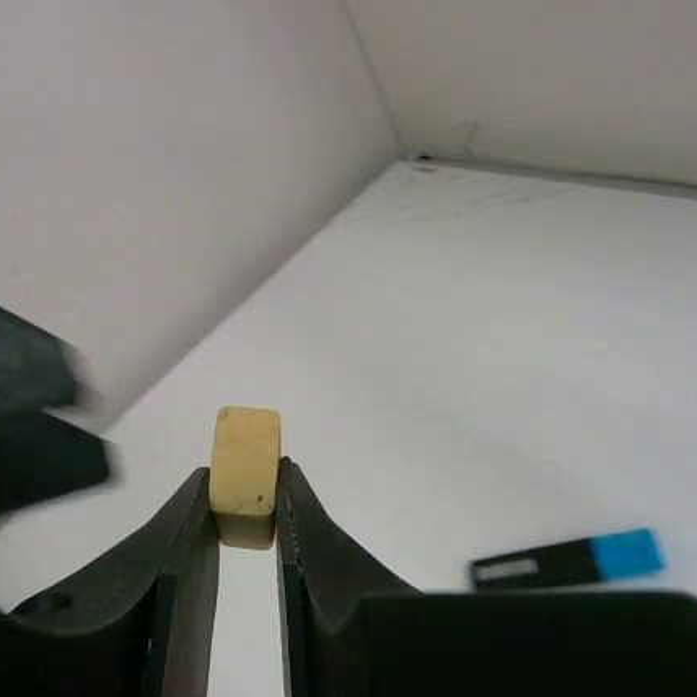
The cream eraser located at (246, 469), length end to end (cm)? 3 cm
